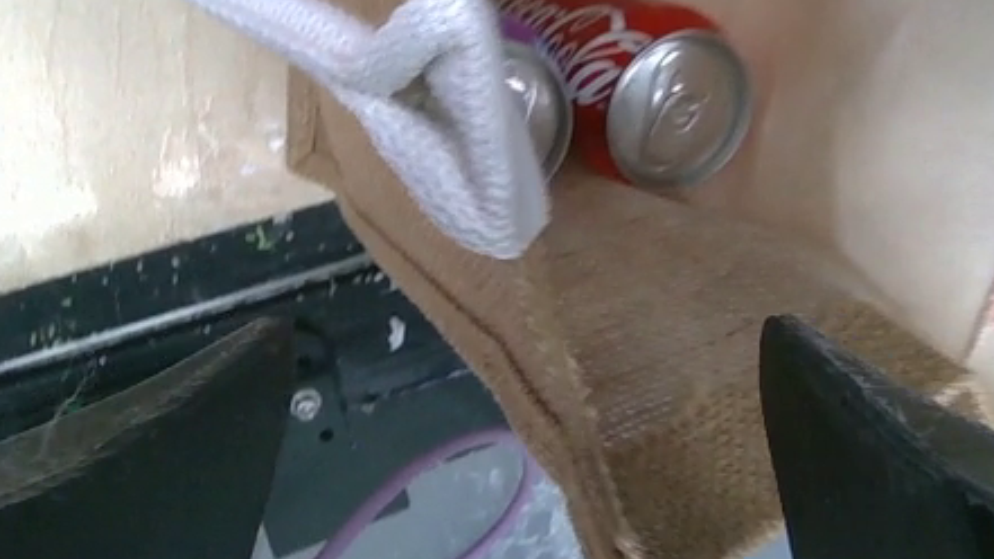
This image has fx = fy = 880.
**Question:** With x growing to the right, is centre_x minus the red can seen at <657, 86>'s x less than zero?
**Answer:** Yes

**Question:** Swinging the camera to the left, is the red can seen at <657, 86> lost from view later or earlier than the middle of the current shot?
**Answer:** Earlier

